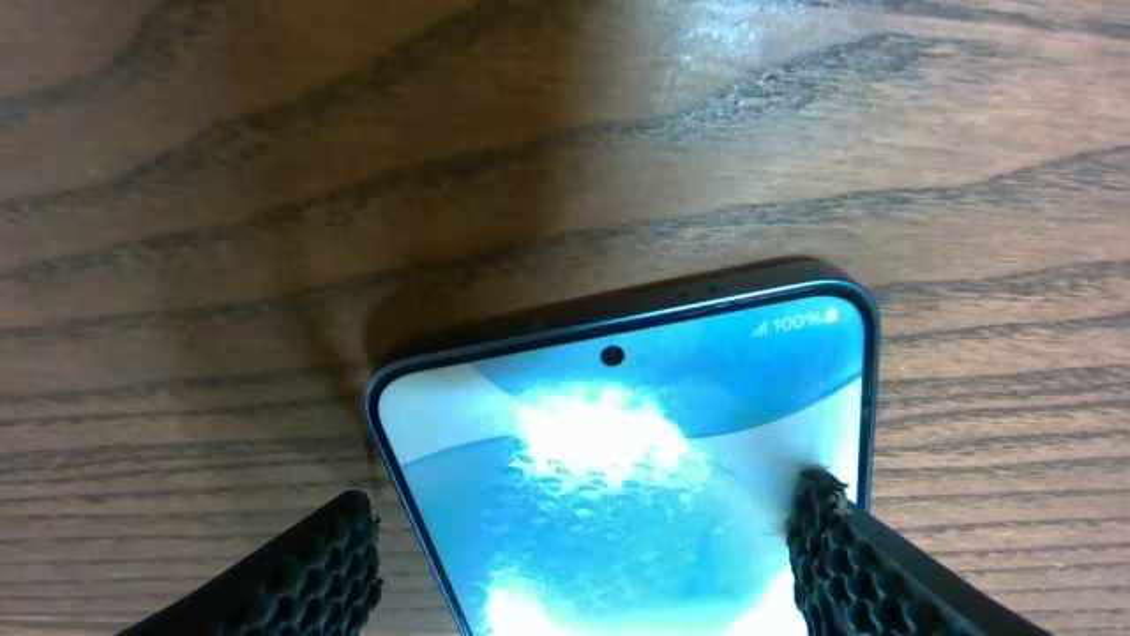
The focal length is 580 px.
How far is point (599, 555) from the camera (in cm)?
10.3
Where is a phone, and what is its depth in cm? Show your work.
Position in the image: (597, 439)
Endpoints: (380, 450), (871, 446)
Apparent span = sqrt((871 - 380)^2 + (450 - 446)^2) = 491 px
Actual span ≈ 8.0 cm
Depth = focal length * actual span / apparent span = 580 * 8.0 / 491 = 9.5 cm
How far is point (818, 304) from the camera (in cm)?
8.1
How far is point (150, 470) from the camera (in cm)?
10.2
